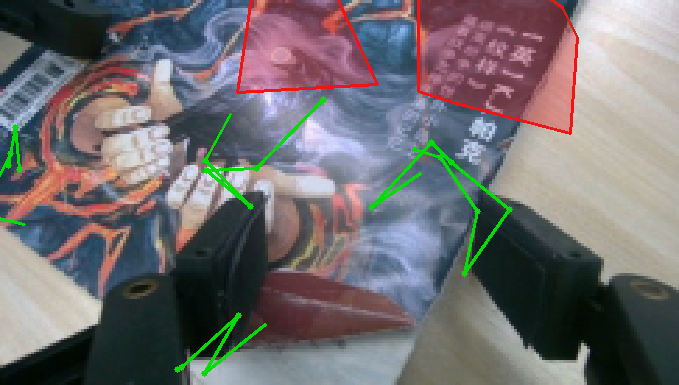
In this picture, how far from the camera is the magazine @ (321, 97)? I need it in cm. The camera is 10.8cm from the magazine @ (321, 97).
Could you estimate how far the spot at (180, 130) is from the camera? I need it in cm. About 10.8cm.
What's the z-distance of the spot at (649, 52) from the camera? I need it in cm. It's 13.1cm away.
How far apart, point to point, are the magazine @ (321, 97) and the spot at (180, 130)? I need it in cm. Best guess: 4.5cm.
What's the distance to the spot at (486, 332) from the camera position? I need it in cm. It's roughly 10.3cm from the lens.
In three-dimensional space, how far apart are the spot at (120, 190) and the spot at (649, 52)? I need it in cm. Straight line: 19.7cm.
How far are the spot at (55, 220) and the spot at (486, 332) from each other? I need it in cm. Around 14.3cm, point to point.
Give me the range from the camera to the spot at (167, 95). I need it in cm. 11.5cm.
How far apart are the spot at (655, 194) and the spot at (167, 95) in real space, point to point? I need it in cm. Around 16.4cm, point to point.
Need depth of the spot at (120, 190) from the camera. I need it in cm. It's roughly 11.3cm from the lens.
